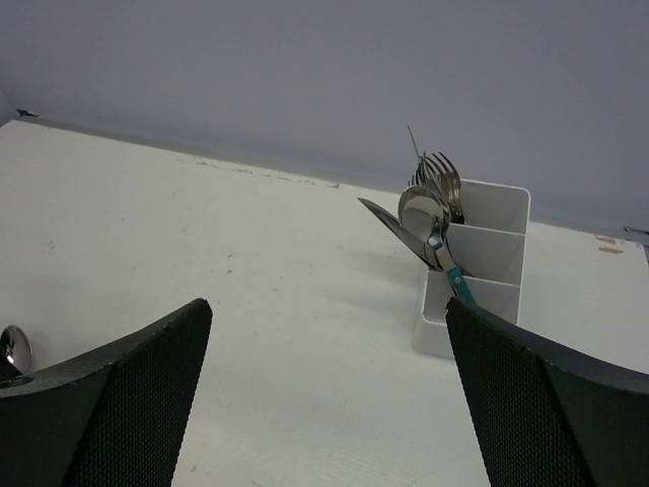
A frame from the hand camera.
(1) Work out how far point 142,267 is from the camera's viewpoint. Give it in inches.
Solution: ~20.9 inches
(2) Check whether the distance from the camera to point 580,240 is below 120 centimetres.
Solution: yes
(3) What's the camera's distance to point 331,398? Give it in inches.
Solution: ~16.5 inches
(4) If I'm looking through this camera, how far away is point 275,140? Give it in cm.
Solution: ~66.7 centimetres
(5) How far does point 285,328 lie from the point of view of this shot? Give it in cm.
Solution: ~47.2 centimetres
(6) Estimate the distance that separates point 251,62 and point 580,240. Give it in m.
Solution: ~0.533 metres
